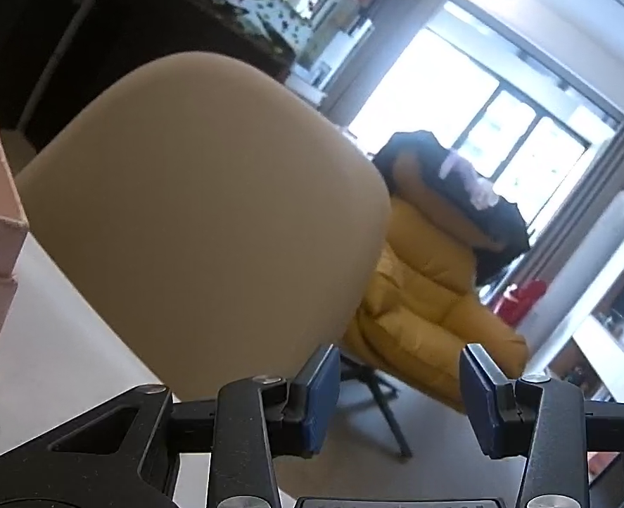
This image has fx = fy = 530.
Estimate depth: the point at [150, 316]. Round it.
Roughly 0.5 meters.
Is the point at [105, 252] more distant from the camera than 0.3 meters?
Yes
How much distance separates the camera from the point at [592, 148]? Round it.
Somewhere near 4.0 meters.
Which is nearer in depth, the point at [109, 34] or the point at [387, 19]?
Going with the point at [109, 34].
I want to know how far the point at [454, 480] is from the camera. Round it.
2.0 meters from the camera.
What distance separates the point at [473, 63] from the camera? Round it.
4.1 meters or so.
